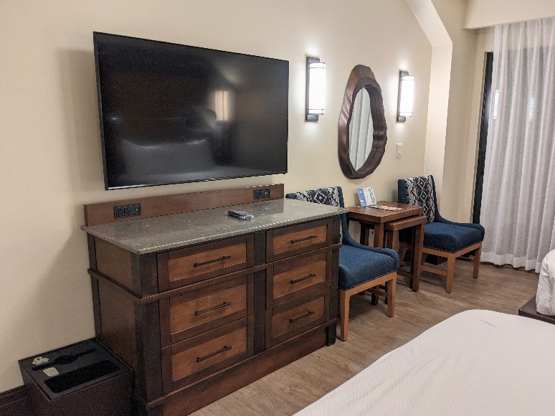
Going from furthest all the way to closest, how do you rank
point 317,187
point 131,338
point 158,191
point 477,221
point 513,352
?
point 477,221
point 317,187
point 158,191
point 131,338
point 513,352

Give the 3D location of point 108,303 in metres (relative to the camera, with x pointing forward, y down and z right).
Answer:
(2.08, 0.46, -0.81)

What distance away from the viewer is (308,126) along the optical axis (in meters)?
3.16

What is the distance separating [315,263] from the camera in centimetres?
252

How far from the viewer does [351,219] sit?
3390 millimetres

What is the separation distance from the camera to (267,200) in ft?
9.42

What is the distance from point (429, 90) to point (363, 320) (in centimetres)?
247

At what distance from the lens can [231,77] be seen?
7.99ft

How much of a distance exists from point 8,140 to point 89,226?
0.51m

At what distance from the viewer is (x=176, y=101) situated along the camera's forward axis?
222cm

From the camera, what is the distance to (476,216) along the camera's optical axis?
4730mm

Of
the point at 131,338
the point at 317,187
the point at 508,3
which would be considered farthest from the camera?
the point at 508,3

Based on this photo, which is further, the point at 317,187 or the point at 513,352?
the point at 317,187

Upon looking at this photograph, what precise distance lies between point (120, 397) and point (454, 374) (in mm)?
1384

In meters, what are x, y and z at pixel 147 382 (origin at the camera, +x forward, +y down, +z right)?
(1.85, 0.75, -0.56)

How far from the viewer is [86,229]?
6.80ft

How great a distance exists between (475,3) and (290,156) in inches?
103

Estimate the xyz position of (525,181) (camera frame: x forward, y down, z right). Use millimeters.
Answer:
(4119, -255, 2360)

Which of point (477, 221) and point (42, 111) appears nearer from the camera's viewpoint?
point (42, 111)

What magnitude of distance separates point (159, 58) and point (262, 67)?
2.24 feet

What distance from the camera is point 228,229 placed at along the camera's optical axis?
2074 mm

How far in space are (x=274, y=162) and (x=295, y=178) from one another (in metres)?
0.39

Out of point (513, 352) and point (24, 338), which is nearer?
point (513, 352)
